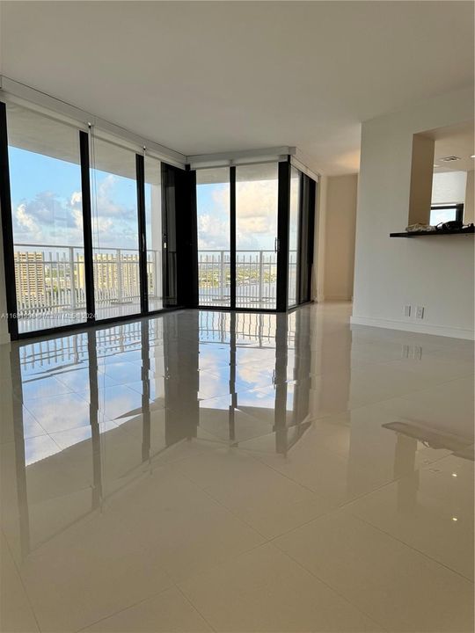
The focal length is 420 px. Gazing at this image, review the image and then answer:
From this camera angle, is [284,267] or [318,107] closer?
[318,107]

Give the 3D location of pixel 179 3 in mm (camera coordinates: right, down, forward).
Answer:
(-379, -2054, 2760)

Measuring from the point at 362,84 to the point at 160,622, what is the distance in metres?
4.50

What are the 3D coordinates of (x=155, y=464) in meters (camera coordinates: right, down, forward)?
(-0.34, 0.61, 1.74)

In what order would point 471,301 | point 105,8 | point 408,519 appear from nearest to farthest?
point 408,519, point 105,8, point 471,301

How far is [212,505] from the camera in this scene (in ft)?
4.72

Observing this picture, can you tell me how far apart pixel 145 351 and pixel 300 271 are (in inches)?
175

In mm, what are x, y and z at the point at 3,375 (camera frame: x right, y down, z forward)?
(-1698, 432, 3055)

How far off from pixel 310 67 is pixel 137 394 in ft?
10.3

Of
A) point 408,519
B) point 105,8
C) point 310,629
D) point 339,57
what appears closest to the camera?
point 310,629

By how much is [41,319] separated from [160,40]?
130 inches

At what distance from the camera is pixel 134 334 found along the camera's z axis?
4863 millimetres

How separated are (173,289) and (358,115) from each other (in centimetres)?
388

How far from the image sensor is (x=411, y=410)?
7.75 ft

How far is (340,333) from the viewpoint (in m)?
4.86

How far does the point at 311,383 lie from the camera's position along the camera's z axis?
2895 millimetres

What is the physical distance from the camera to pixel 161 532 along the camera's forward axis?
130 cm

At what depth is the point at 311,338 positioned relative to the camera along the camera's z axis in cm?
460

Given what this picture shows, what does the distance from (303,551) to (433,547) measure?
1.27 ft

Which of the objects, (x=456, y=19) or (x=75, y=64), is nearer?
(x=456, y=19)

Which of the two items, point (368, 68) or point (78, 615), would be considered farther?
point (368, 68)

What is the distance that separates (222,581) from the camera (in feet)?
3.61

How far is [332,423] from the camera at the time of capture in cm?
217
